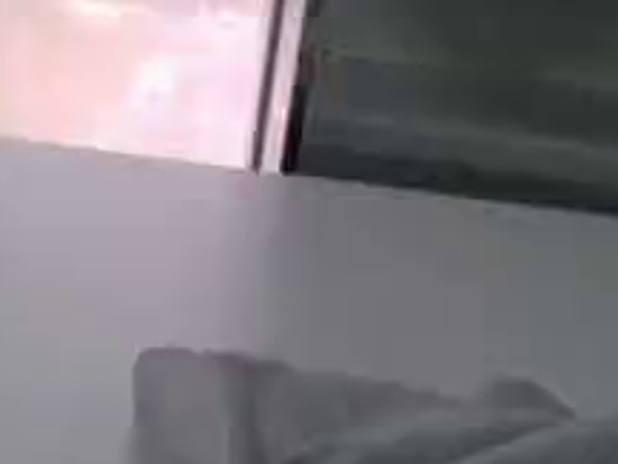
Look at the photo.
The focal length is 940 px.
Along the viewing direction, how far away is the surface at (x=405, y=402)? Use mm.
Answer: 310 millimetres
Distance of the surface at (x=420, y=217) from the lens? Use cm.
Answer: 54.3 centimetres
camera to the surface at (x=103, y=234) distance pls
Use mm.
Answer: 435 millimetres
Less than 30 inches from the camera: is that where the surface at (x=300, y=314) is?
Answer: yes
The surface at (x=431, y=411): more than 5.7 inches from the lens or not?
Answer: yes
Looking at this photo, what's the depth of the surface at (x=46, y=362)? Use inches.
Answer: 12.1 inches
